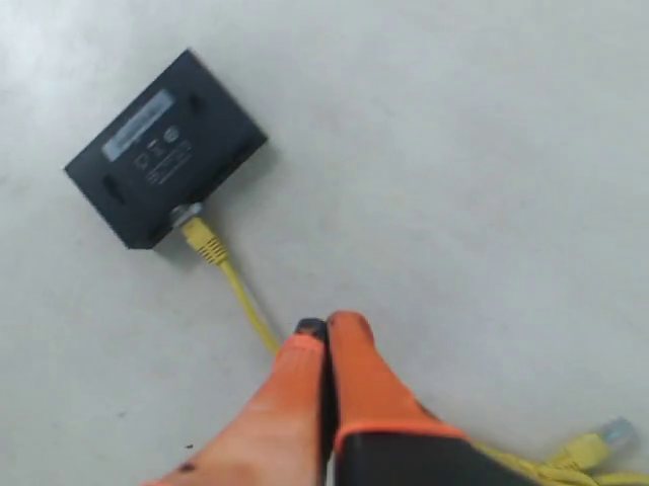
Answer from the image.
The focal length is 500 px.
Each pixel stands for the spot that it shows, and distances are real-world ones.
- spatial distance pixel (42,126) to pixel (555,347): 11.3 inches
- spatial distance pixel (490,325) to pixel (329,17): 6.8 inches
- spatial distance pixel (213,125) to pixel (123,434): 6.5 inches
